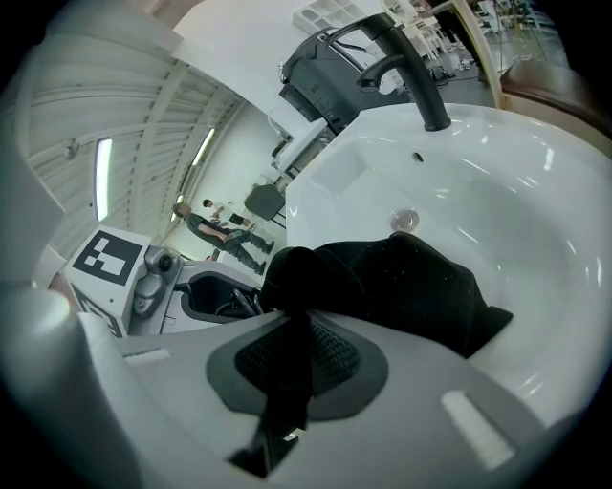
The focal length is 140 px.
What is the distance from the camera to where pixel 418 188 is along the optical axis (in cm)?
22.9

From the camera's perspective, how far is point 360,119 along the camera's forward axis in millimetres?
379

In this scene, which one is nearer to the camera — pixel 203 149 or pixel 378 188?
pixel 378 188

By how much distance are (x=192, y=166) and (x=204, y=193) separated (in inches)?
37.58

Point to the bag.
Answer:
(402, 276)

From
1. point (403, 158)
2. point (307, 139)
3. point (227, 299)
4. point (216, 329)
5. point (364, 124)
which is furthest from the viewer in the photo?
point (307, 139)

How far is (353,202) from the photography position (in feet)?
1.279

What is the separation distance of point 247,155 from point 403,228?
4.670 meters

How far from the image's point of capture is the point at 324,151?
18.41 inches

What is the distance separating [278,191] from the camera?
170.9 cm

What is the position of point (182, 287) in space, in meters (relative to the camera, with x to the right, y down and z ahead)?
(-0.127, 0.052, 0.124)

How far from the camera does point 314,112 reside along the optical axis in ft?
4.600

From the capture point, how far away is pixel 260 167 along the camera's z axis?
4025mm

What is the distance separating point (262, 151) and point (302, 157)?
3.495 m

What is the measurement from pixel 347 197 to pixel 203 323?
0.435m

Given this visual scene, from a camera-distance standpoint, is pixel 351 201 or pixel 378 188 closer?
pixel 378 188

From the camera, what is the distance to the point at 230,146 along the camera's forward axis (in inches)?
141.75

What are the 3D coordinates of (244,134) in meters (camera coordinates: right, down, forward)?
(-1.650, -3.018, 3.452)
